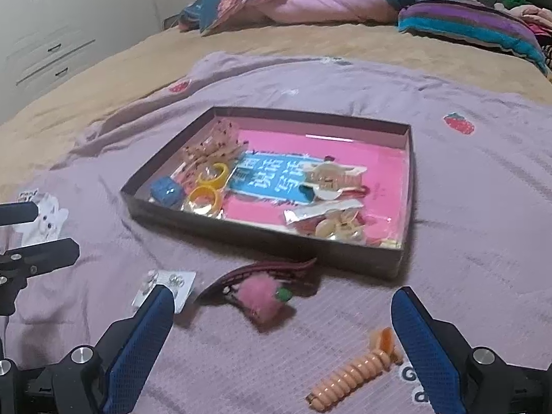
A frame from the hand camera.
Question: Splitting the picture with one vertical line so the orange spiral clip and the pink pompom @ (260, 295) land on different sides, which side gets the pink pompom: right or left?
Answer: Left

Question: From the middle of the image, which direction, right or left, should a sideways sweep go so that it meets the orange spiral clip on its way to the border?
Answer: Right

